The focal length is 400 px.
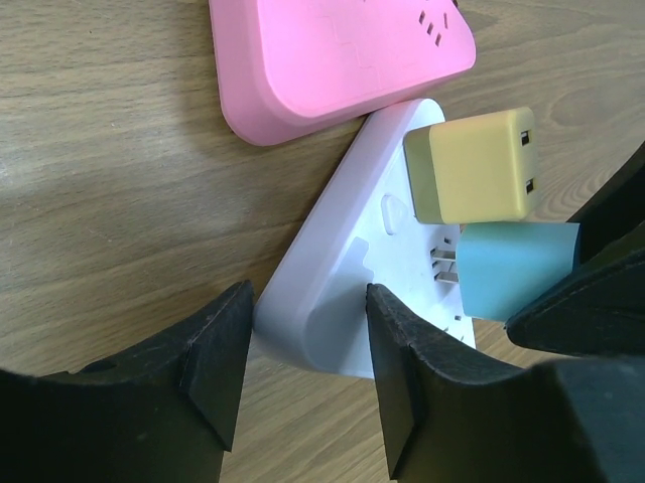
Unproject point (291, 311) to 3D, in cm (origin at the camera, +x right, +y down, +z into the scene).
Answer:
(-1.1, 2.2, 13.4)

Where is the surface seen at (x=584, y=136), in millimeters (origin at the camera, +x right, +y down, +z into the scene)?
(217, -93, 327)

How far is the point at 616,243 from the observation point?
0.400 ft

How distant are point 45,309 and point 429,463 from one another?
13.0cm

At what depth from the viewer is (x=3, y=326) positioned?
125mm

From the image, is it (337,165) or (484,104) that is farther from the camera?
(484,104)

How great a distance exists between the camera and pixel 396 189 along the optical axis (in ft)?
0.531

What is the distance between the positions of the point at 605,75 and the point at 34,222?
425 millimetres

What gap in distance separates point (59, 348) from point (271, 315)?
0.074 m

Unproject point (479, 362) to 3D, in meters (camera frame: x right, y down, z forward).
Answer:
(0.029, 0.022, 0.074)

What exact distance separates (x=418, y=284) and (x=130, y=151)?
128 mm

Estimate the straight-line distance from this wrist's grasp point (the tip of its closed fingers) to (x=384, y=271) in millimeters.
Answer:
32

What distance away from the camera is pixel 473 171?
0.486ft

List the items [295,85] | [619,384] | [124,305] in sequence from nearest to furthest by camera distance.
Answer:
[619,384] → [295,85] → [124,305]

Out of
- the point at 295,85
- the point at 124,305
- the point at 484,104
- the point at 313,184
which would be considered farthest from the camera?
the point at 484,104

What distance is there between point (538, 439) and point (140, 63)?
16.0 centimetres

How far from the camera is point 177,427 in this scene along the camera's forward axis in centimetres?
7.4

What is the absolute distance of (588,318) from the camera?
0.134 metres

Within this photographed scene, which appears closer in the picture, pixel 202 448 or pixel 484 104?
pixel 202 448

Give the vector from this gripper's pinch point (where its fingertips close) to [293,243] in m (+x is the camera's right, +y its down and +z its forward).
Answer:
(-0.007, -0.018, 0.008)

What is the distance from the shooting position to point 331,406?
0.202 m

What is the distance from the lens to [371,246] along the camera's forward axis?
0.501 ft

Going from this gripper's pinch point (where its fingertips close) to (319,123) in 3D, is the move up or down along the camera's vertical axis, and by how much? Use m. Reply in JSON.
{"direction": "up", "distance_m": 0.060}

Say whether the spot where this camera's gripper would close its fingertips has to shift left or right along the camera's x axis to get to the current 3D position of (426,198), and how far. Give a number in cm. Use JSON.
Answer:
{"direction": "right", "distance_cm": 4.8}

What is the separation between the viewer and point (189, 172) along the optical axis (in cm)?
15.4

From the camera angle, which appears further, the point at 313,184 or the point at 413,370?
the point at 313,184

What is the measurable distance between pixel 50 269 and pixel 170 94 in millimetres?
75
